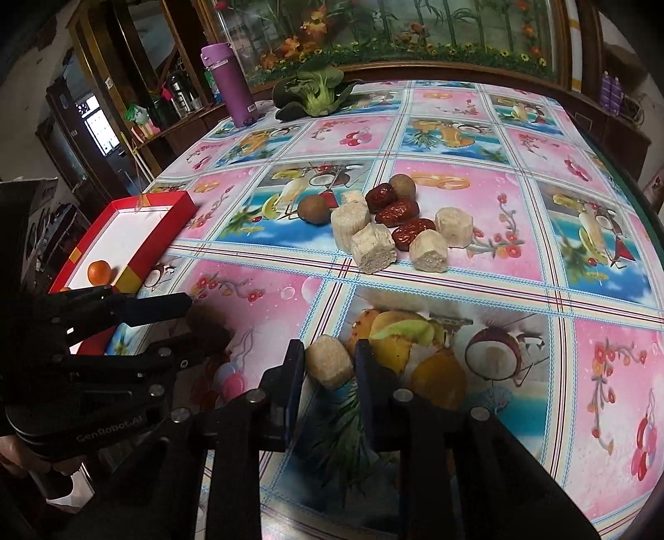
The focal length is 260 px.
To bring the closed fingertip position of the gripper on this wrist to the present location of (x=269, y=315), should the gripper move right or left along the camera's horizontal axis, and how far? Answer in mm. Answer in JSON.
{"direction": "left", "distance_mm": 37}

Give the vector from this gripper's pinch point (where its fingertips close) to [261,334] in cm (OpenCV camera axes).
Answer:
(-4.1, -0.5, 1.4)

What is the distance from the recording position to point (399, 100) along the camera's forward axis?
13.59 inches

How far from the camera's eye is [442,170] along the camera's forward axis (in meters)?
0.198

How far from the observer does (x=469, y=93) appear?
309 millimetres

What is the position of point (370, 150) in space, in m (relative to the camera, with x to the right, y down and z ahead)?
(0.044, -0.137, 0.243)

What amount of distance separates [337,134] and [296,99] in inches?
5.09

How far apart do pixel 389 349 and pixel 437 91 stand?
17.98 inches

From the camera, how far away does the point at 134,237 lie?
264mm

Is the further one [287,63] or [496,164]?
[287,63]

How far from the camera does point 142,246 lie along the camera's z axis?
19.8 centimetres

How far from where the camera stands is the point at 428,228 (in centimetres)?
14.4

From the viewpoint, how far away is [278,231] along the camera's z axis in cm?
19.7

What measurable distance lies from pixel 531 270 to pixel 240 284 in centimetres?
19.5

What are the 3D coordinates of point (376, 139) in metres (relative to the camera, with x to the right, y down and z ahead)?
(0.054, -0.162, 0.258)

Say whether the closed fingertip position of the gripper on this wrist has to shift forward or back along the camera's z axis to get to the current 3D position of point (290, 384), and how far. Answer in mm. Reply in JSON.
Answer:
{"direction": "back", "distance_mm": 45}

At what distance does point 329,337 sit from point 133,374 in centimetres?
9.5

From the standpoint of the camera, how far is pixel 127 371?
80 millimetres

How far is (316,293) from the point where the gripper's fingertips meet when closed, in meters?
0.038

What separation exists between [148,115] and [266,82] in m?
0.906

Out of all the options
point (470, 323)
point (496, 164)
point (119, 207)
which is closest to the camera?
point (470, 323)

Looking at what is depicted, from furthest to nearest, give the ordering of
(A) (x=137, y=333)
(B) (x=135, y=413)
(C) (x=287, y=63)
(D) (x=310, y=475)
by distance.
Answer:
1. (C) (x=287, y=63)
2. (A) (x=137, y=333)
3. (D) (x=310, y=475)
4. (B) (x=135, y=413)

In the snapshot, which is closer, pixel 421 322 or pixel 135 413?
pixel 135 413

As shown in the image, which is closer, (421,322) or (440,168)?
(421,322)

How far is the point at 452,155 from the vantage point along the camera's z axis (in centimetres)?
21.1

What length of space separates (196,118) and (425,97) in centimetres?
133.7

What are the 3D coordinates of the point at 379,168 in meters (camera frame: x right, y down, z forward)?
(0.046, -0.103, 0.217)
